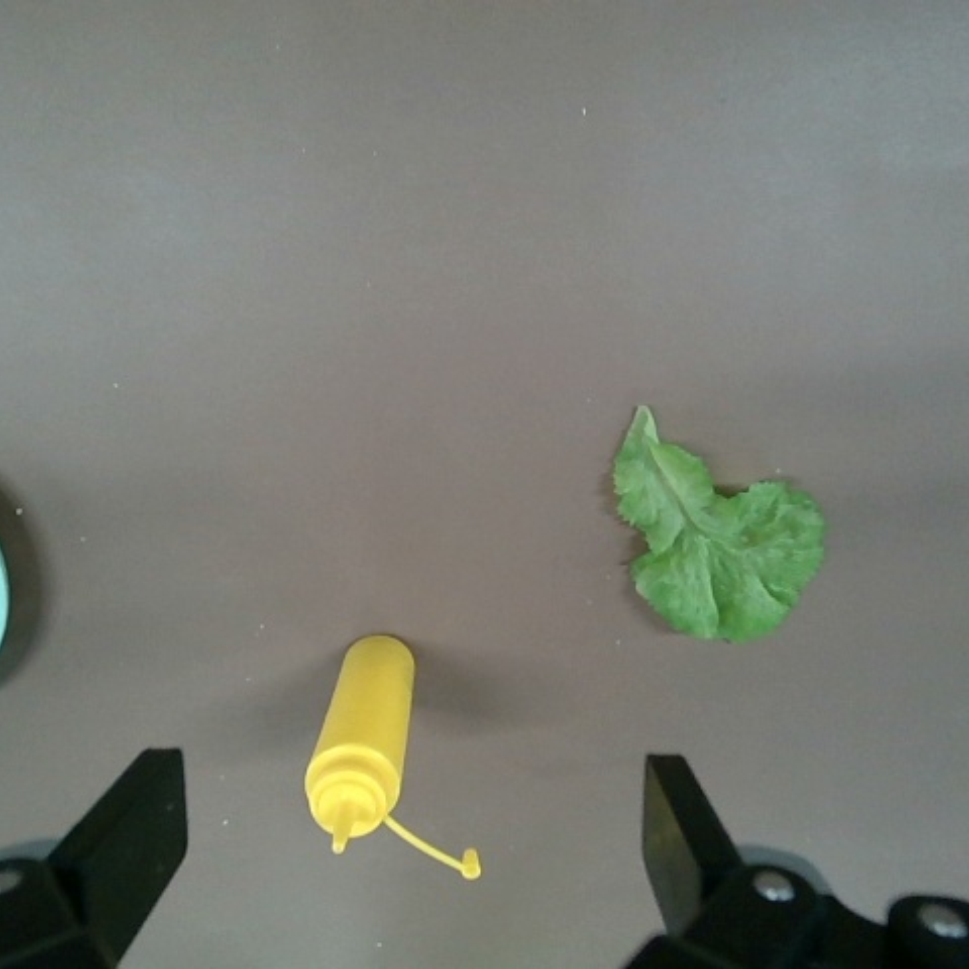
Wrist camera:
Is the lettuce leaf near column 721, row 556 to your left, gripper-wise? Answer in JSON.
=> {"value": false}
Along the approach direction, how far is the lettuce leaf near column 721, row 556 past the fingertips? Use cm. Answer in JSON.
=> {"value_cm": 32.5}
